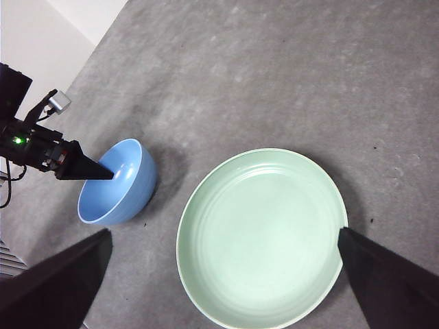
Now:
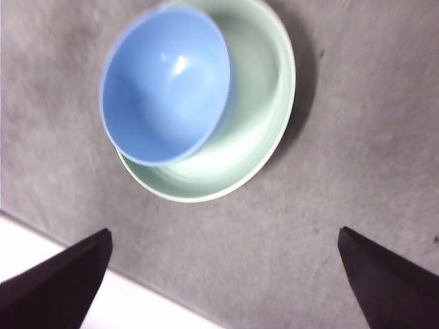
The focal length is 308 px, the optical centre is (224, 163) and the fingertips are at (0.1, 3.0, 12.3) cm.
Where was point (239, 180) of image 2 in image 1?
[300, 314]
